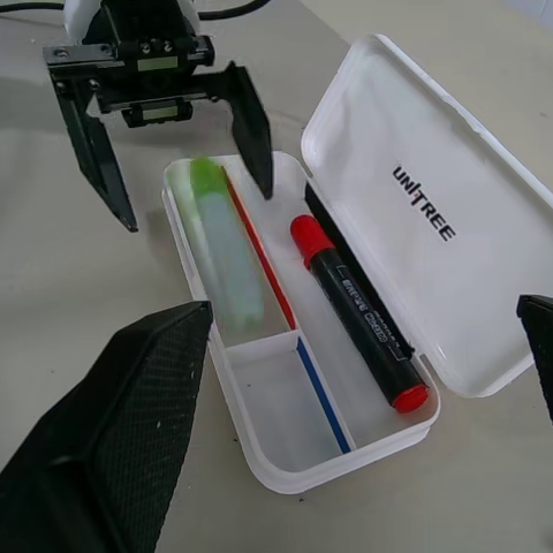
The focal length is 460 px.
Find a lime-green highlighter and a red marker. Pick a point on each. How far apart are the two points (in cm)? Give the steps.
Lime-green highlighter: pixel (236, 290), depth ≈ 24.0 cm
Red marker: pixel (402, 386), depth ≈ 20.2 cm
Difference across the image ≈ 9.1 cm
Depth difference = 24.0 - 20.2 = 3.8 cm
Total distance = √(difference across the image² + depth difference²) = √(9.1² + 3.8²) = 9.9 cm
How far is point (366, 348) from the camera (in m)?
0.218
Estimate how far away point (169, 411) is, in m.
0.077
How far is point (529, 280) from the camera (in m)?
0.186
